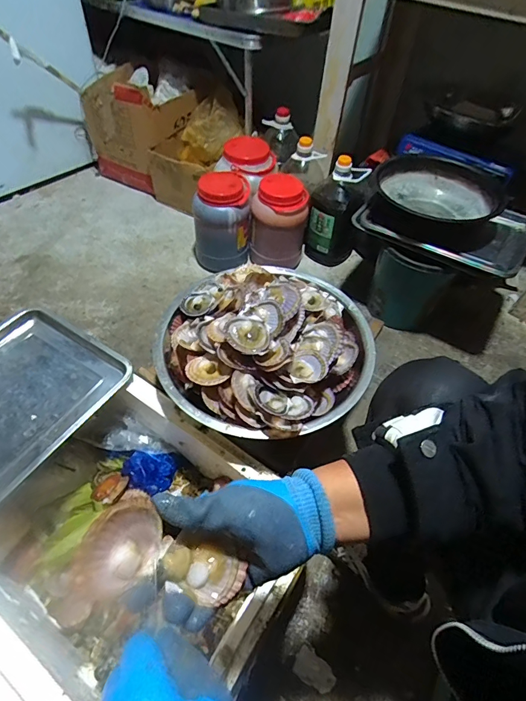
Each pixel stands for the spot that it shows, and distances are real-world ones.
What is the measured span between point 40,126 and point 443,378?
166.5 centimetres

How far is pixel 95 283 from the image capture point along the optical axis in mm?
1257

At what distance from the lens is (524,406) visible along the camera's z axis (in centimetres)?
32.3

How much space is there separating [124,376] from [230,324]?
0.23m

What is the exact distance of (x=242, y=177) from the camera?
3.999 feet

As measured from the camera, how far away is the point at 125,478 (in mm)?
712

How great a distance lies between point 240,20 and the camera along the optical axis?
4.097 ft

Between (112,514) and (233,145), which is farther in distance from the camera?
(233,145)

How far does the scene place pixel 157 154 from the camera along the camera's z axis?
1.38 meters

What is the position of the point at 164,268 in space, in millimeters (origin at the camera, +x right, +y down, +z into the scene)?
(-331, -276, 1311)

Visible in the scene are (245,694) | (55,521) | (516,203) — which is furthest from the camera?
(516,203)

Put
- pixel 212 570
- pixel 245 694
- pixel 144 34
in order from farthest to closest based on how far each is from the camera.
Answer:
pixel 144 34, pixel 245 694, pixel 212 570

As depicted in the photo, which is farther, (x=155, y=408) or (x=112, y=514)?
(x=155, y=408)

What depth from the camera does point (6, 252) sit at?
1.35 metres

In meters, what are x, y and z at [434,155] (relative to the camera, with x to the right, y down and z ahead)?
(0.491, -0.557, 1.120)

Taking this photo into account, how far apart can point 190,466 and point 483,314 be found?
100.8 cm

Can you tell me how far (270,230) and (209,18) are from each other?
64.9 cm

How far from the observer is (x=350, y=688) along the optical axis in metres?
0.67

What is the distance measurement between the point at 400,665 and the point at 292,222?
106.0cm

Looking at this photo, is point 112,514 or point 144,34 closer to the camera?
point 112,514

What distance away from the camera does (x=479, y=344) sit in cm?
116.6

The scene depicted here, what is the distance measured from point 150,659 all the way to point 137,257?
1.26 meters

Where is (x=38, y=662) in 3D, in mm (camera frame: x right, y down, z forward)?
(-276, 383, 479)
